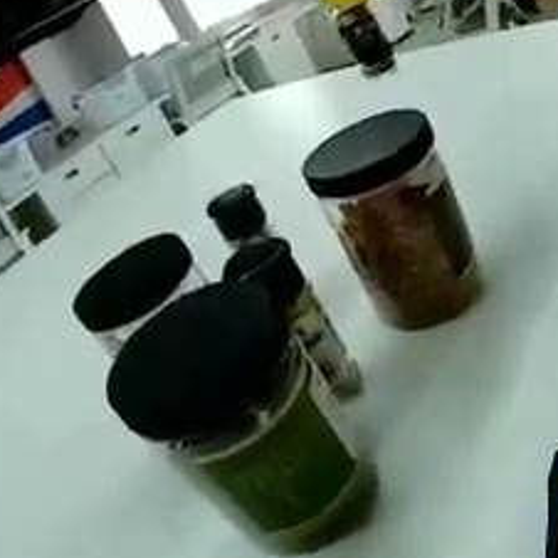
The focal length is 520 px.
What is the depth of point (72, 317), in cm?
65.0
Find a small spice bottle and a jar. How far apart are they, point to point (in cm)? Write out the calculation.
Small spice bottle: at (265, 262), depth ≈ 27.6 cm
Jar: at (378, 176), depth ≈ 28.3 cm
Difference in the image plane ≈ 7.8 cm
Depth difference = 28.3 - 27.6 = 0.7 cm
Straight-line distance = √(difference in the image plane² + depth difference²) = √(7.8² + 0.7²) = 7.8 cm
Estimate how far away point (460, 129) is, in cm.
56.0
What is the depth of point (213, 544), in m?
0.25
